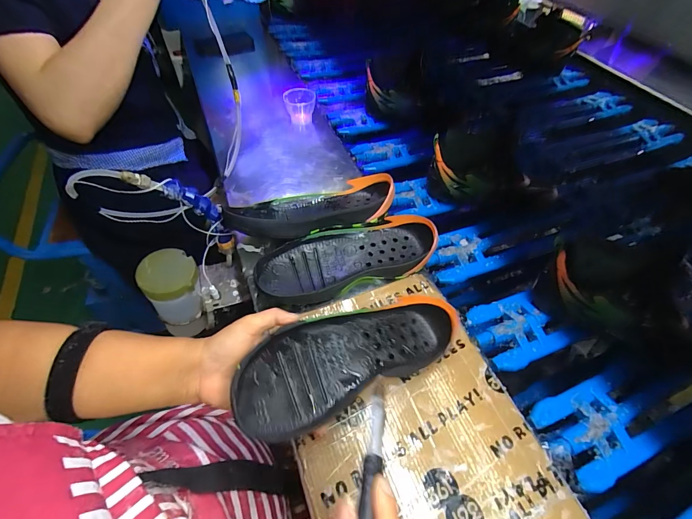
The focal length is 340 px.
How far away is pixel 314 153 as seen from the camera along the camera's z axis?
64.6 cm

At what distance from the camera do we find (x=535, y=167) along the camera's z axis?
2.226 ft

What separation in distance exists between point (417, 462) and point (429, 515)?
0.04 meters

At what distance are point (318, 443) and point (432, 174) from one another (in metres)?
0.46

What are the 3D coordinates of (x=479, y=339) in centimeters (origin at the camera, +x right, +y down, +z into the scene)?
(18.1, 10.8, 45.7)

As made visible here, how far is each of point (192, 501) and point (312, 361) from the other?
0.16 m

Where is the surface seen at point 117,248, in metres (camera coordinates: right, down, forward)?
(-0.529, -0.025, 0.780)

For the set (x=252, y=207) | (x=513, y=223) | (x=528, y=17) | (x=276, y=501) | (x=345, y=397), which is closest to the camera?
(x=345, y=397)

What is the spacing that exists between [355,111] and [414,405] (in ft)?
2.15

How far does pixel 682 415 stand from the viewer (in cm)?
41.3

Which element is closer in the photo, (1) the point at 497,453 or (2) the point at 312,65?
(1) the point at 497,453

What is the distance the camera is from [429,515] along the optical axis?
30.6 cm

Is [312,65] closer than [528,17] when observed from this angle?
Yes

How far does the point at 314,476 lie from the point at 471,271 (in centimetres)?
36.4

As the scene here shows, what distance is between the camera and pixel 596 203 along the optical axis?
0.65m

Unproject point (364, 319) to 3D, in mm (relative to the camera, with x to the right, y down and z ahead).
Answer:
(21, 67, 377)

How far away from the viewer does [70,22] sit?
1.537ft

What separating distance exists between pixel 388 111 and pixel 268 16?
62.1 cm

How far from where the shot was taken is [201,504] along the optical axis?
30.0 centimetres

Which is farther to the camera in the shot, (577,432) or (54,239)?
(54,239)

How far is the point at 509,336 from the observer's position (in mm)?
458

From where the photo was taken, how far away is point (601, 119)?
2.763ft

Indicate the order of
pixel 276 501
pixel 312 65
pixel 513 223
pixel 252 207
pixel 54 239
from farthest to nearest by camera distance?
pixel 312 65 → pixel 54 239 → pixel 513 223 → pixel 252 207 → pixel 276 501
